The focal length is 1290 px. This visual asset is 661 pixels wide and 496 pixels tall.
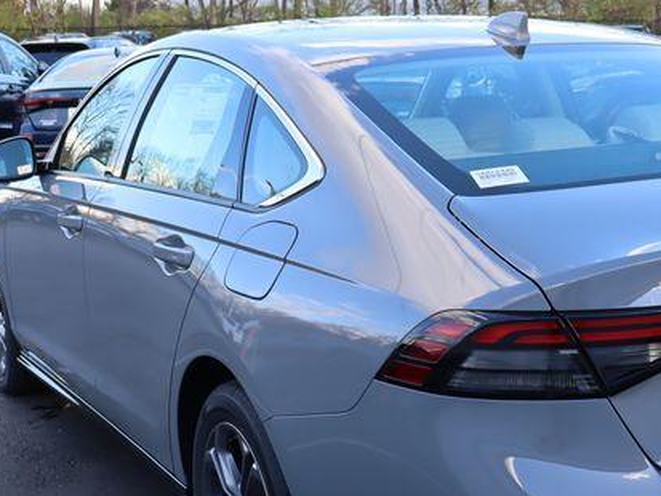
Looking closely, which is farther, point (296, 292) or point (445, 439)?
point (296, 292)

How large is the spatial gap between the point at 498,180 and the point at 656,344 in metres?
0.64

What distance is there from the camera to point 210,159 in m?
3.64

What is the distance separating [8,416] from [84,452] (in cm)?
67

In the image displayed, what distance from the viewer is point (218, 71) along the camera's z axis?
3795mm

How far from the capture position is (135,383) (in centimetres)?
391

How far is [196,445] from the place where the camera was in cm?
346

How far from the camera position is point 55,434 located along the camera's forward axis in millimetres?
5304

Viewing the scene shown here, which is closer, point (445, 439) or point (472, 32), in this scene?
point (445, 439)

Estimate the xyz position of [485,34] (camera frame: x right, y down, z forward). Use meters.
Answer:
(0.46, -0.63, 3.83)

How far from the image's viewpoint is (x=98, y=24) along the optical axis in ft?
162

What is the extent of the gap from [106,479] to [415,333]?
2.50 meters

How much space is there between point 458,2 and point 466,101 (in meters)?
42.2

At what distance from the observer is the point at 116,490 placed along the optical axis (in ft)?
15.1

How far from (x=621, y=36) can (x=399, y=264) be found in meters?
1.73

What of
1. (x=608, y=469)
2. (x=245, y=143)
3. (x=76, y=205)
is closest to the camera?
(x=608, y=469)

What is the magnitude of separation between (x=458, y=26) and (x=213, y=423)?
4.88 feet

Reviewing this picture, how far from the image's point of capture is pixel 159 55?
4300mm

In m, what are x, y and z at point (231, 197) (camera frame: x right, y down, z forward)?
(-0.25, -0.13, 3.39)

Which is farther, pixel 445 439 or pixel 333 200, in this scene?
pixel 333 200

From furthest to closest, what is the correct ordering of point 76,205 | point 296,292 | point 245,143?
point 76,205, point 245,143, point 296,292

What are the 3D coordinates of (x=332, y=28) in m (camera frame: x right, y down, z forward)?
(0.01, -0.66, 3.98)

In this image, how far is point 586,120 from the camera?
3.36 m
